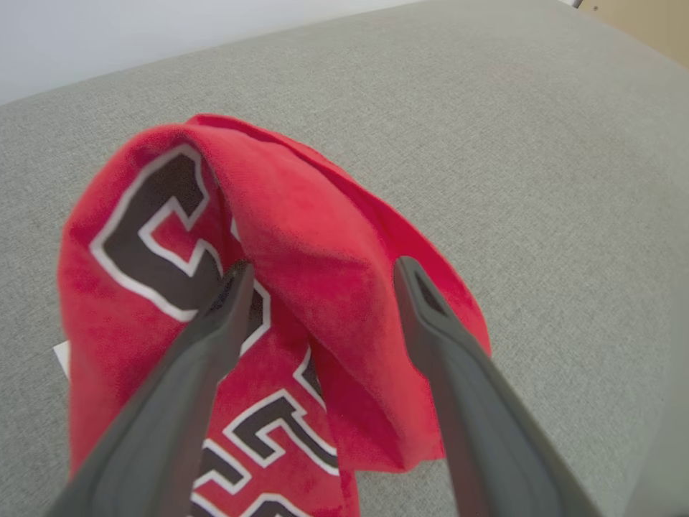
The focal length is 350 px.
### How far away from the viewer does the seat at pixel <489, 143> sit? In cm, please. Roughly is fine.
Maybe 29 cm.

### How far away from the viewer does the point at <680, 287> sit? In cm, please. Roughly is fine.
Maybe 27 cm.

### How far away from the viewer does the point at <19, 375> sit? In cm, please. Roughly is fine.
Maybe 13 cm.

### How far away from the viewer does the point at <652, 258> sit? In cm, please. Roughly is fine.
Maybe 27 cm.

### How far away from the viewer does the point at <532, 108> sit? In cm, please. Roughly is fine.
Maybe 33 cm.

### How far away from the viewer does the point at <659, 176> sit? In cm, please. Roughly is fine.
Maybe 32 cm.

